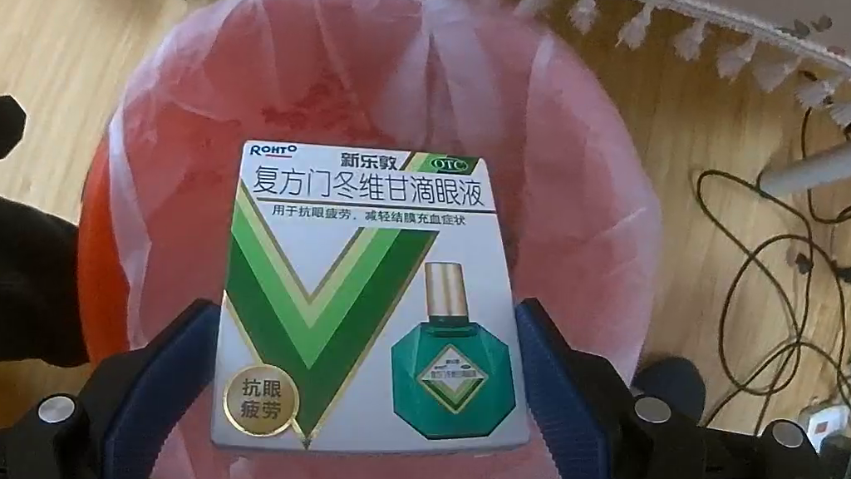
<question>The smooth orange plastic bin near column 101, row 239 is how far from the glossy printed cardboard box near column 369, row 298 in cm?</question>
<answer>Approx. 20.7 cm</answer>
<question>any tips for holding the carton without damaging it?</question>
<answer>grip it lightly by the sides so it doesn't crush</answer>
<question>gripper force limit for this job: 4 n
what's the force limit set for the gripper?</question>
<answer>4 n</answer>
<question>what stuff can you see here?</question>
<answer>eye drop box, lined orange bin, gripper jaws, black cable, tasselled cloth, wood floor</answer>
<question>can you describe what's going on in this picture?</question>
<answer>a gripper is holding a white and green rohto eye drop box over a round orange bin lined with a thin see-through bag. the bin sits on a light wood floor, with a loose black cable on the right and a tasselled cloth edge at the top right.</answer>
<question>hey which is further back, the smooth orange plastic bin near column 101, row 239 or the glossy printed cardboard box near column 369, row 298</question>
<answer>The smooth orange plastic bin</answer>
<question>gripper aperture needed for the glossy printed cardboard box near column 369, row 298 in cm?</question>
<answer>Approx. 6.7 cm</answer>
